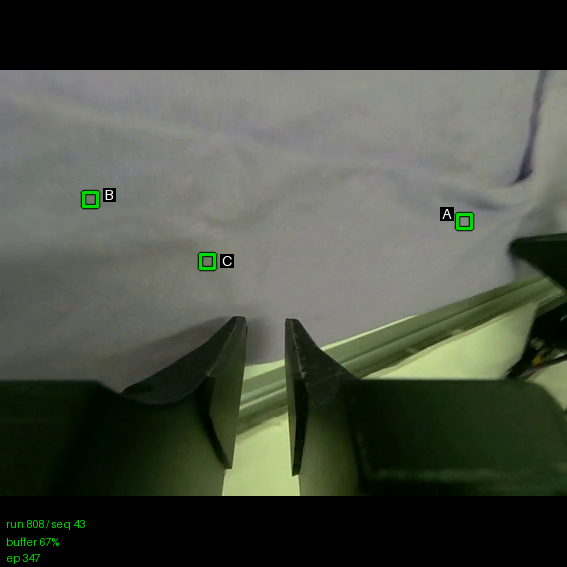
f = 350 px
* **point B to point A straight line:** 24.4 centimetres
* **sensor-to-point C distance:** 14.7 centimetres
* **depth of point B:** 11.5 centimetres
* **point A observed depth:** 25.3 centimetres
